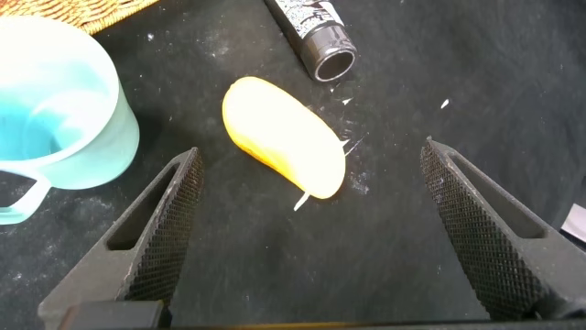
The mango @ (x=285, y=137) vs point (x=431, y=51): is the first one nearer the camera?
yep
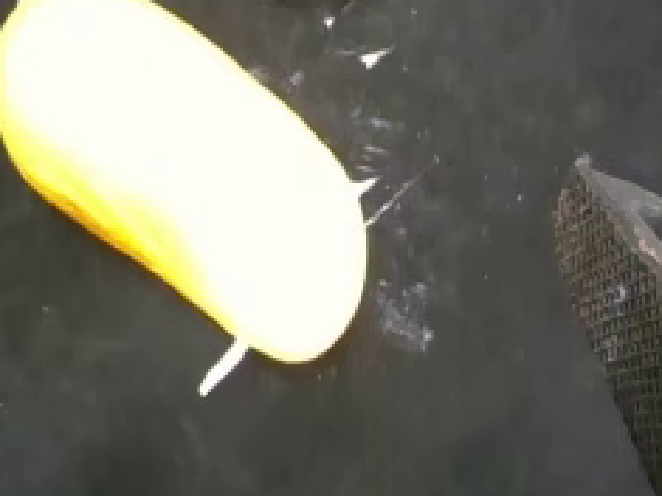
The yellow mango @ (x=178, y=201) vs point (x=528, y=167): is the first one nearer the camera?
yep
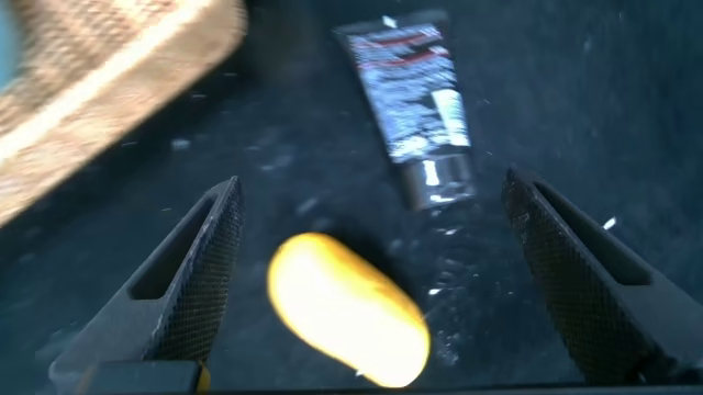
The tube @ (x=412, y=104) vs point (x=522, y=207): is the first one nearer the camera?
nope
